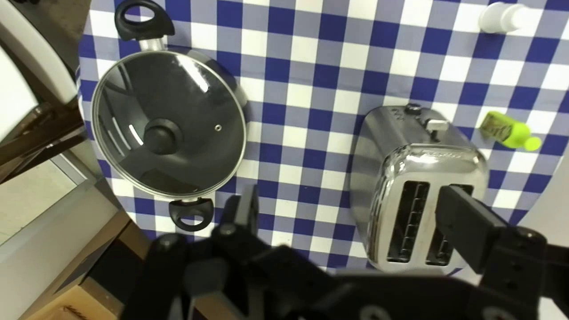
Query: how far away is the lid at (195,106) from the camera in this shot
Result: 0.480 meters, roughly.
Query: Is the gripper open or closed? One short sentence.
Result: The gripper is open.
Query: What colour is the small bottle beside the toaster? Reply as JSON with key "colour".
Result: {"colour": "green"}
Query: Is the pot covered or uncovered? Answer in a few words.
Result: Covered with a lid
